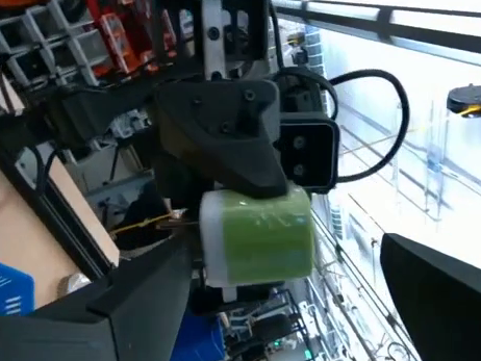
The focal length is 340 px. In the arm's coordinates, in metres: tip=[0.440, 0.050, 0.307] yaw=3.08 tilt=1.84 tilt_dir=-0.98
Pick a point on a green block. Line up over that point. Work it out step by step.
Green block: pixel (257, 231)
Spot straight below the gripper: (220, 275)
Error right in the picture: about -0.005 m, ignoring height (the point only appears right of the landing spot because of the viewpoint)
Error up in the picture: about -0.014 m, ignoring height (the point only appears above the landing spot because of the viewpoint)
Picture right, in the arm's axes = (cos(yaw), sin(yaw)) = (cos(3.08), sin(3.08)) = (-0.998, 0.062)
Picture up, in the arm's axes = (-sin(yaw), cos(yaw)) = (-0.062, -0.998)
Move = error right * picture right + error up * picture up = -0.005 * (-0.998, 0.062) + (-0.014) * (-0.062, -0.998) = (0.006, 0.014) m
New position = tip + move = (0.440, 0.050) + (0.006, 0.014) = (0.446, 0.064) m
Length of the move = sqrt(0.006^2 + 0.014^2) = 0.015 m
Lined up before the move (within 0.02 m)? 0.015 < 0.02, so yes
